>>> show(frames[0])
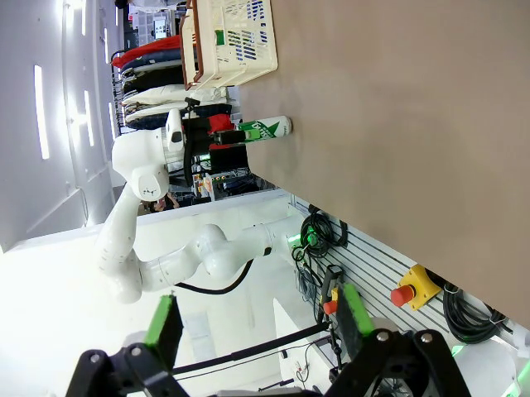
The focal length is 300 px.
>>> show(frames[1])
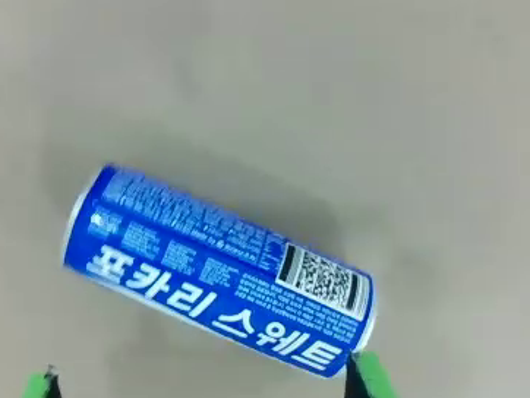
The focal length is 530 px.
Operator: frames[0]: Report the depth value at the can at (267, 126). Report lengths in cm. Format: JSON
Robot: {"value_cm": 70}
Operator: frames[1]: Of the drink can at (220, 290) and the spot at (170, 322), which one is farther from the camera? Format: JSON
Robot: {"value": "spot at (170, 322)"}
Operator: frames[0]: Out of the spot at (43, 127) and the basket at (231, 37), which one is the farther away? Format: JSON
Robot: {"value": "spot at (43, 127)"}
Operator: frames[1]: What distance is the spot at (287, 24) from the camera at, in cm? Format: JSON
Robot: {"value_cm": 25}
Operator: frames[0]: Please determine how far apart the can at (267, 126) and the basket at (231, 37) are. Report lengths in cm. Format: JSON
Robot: {"value_cm": 25}
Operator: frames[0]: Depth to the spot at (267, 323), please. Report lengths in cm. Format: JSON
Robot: {"value_cm": 227}
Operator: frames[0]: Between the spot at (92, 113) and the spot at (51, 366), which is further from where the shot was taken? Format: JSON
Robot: {"value": "spot at (92, 113)"}
